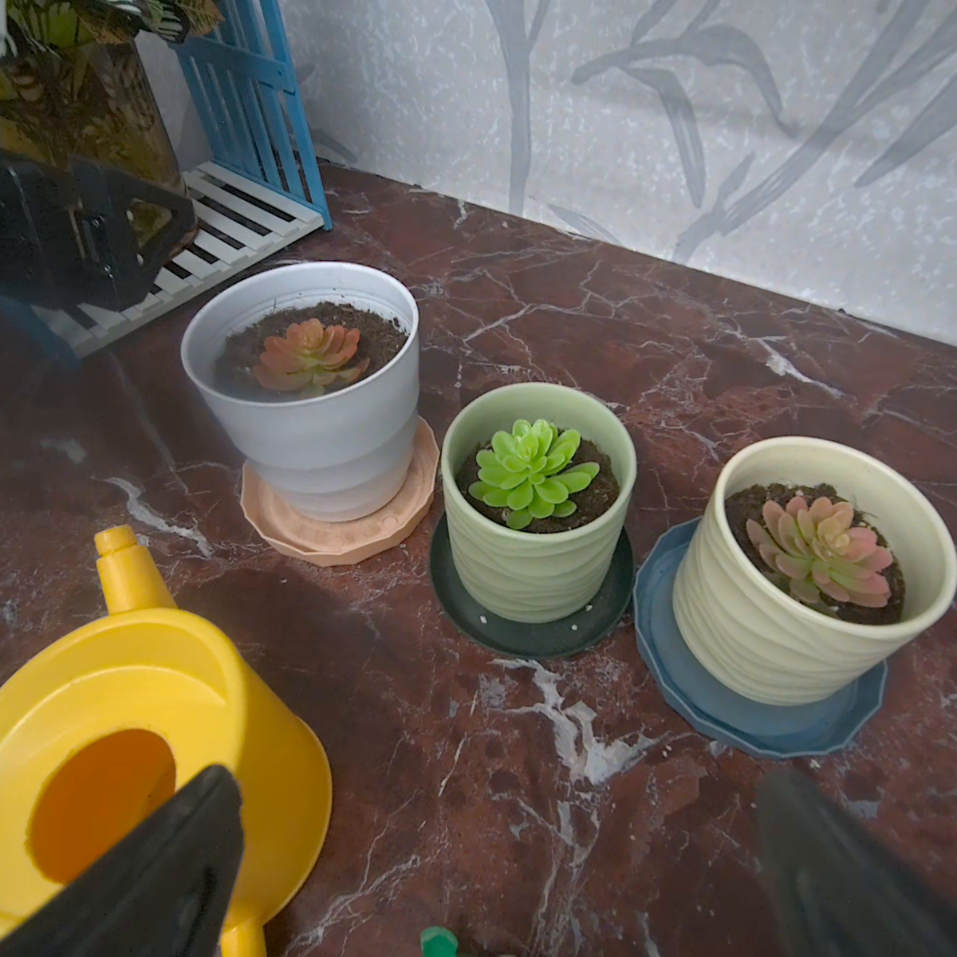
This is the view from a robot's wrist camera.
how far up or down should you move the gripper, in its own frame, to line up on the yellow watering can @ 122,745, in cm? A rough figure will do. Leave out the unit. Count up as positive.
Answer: -7
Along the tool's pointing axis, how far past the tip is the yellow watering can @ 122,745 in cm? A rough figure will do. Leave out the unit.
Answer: 6
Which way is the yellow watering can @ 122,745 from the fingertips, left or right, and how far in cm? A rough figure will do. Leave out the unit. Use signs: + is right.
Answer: -13
